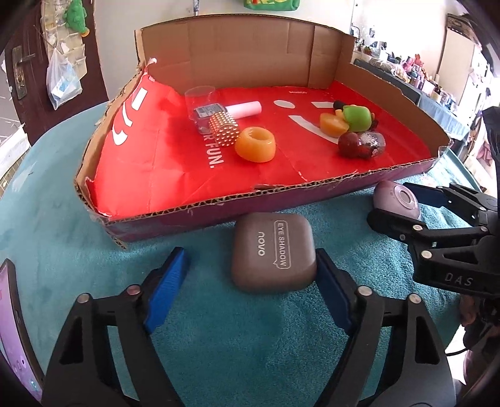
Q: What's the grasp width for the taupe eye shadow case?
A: 4.7 centimeters
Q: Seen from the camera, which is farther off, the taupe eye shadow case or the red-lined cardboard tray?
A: the red-lined cardboard tray
